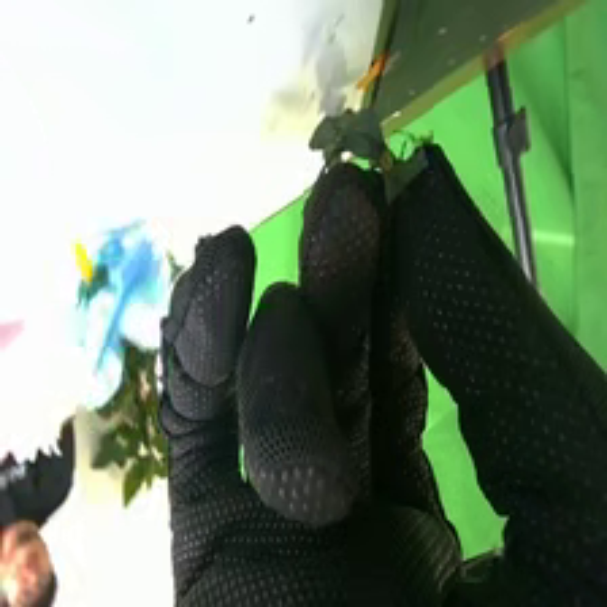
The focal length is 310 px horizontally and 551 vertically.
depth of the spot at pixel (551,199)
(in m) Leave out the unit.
1.086
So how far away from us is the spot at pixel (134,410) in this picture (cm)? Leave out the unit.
279.1
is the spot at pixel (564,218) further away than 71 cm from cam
Yes
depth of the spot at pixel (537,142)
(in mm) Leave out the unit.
1071
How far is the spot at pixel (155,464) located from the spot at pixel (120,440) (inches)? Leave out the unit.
12.9
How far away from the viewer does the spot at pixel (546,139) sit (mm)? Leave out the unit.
1070
